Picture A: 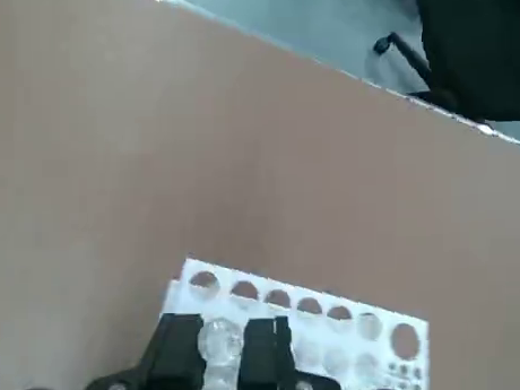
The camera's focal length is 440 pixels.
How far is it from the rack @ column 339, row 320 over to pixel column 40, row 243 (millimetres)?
273

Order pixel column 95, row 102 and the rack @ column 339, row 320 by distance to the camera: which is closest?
rack @ column 339, row 320

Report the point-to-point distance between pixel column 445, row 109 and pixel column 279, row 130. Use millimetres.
859

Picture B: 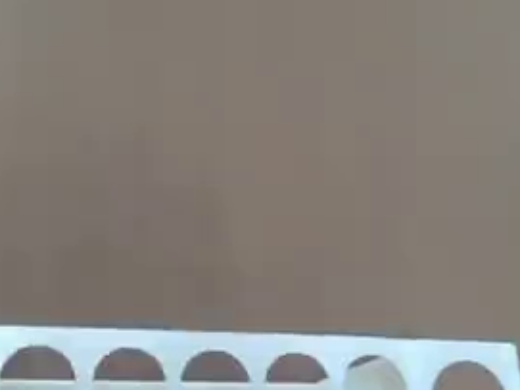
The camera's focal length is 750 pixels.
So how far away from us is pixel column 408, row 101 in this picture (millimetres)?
436

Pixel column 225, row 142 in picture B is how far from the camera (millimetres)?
383

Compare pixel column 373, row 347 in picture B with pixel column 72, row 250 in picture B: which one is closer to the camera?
pixel column 373, row 347 in picture B

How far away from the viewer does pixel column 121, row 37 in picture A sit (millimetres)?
494

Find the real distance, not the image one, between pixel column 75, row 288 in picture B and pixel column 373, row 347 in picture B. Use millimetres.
139

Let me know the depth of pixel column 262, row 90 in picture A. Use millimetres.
534

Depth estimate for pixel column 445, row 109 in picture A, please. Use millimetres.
1211

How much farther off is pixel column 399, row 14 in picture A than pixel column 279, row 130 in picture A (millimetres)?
1345

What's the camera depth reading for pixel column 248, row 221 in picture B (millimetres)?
370

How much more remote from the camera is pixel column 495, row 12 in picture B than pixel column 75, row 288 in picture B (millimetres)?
163

